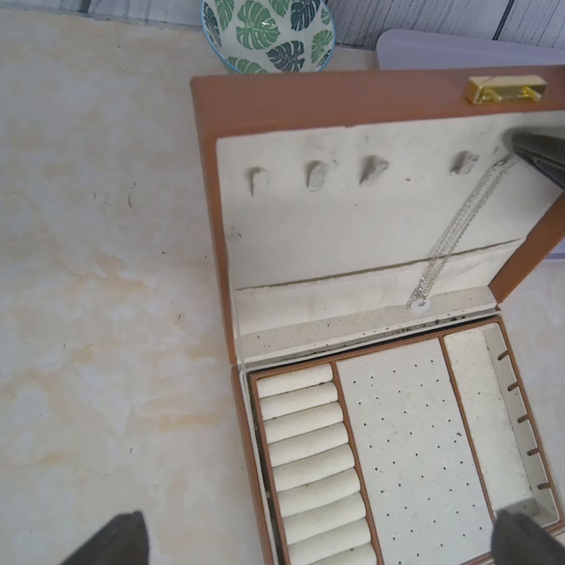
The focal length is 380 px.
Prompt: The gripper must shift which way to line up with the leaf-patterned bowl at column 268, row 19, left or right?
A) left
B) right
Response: A

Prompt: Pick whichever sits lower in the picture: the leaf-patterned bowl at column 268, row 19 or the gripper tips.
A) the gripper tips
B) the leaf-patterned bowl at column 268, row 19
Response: A

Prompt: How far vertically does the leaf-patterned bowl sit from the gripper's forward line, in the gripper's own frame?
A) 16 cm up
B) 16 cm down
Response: A

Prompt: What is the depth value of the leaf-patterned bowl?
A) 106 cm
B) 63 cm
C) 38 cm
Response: C

